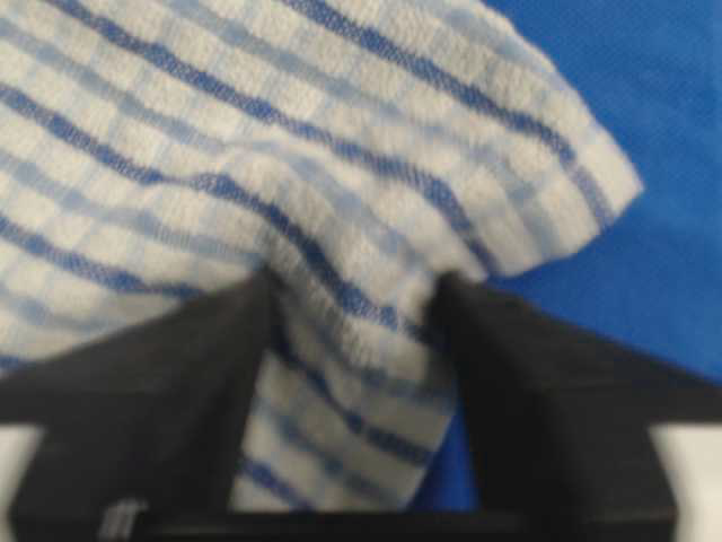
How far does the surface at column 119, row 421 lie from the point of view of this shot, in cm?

It's 9.0 centimeters away.

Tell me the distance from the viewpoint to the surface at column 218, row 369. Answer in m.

Estimated at 0.121 meters.

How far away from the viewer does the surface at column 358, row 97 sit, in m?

0.158 meters from the camera.

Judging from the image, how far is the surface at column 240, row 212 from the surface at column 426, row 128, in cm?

Roughly 4.5 centimeters.

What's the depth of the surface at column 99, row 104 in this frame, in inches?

It's 6.7 inches away.

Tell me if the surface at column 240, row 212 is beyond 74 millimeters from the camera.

Yes.

